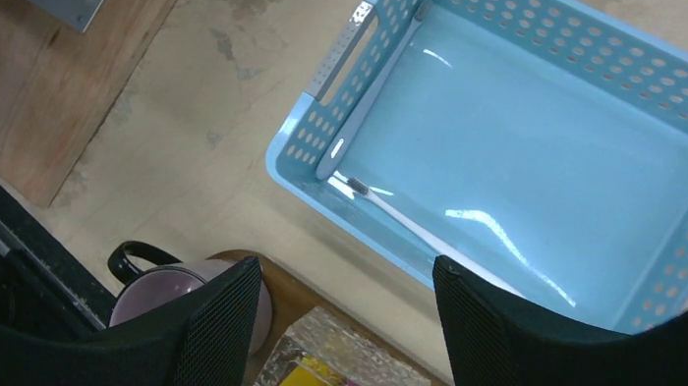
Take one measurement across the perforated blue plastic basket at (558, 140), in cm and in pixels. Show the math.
Physical size ≈ 20.2 cm
Edge pixels: (477, 260), (596, 11)
Apparent size = √((596 - 477)² + (260 - 11)²) = 276 px
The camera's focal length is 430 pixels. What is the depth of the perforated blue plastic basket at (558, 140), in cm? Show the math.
Depth = focal length · physical size / apparent size = 430 · 20.2 / 276 = 31.5 cm
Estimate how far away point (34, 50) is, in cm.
45.1
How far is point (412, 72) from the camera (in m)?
0.378
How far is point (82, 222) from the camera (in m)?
0.425
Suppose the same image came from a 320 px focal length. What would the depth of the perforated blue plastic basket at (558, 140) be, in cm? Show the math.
Depth = focal length · physical size / apparent size = 320 · 20.2 / 276 = 23.4 cm
